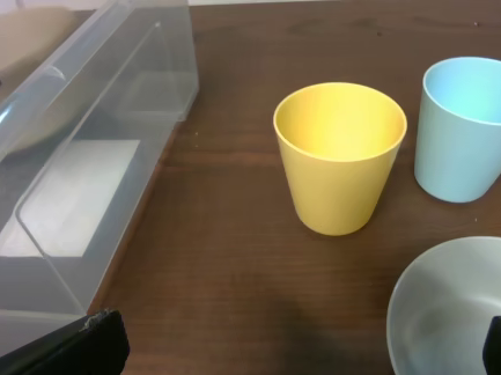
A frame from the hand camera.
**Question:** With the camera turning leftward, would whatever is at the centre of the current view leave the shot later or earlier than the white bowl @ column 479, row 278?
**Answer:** Later.

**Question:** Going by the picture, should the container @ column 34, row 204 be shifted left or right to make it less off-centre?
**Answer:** Right.

